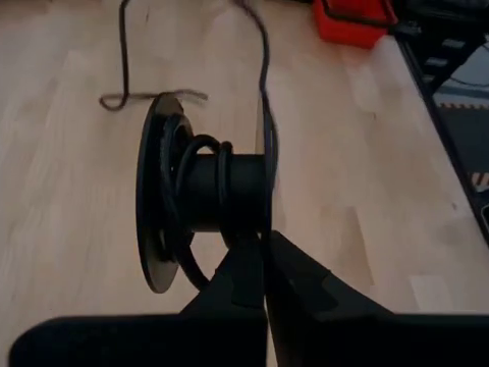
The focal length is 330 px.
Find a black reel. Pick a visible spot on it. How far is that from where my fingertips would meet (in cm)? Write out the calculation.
Where the fingertips would meet: pixel (264, 244), depth ≈ 11.0 cm
Black reel: pixel (203, 192), depth ≈ 11.4 cm
Forward = object depth - fingertip depth = 11.4 - 11.0 = 0.4 cm
Right of the fingertips ≈ -2.1 cm
Down from the fingertips ≈ -1.7 cm
Distance = sqrt(forward^2 + right^2 + down^2) = sqrt(0.4^2 + (-2.1)^2 + (-1.7)^2) = 2.7 cm
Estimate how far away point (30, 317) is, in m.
0.258
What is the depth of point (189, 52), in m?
0.455
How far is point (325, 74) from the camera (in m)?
0.486
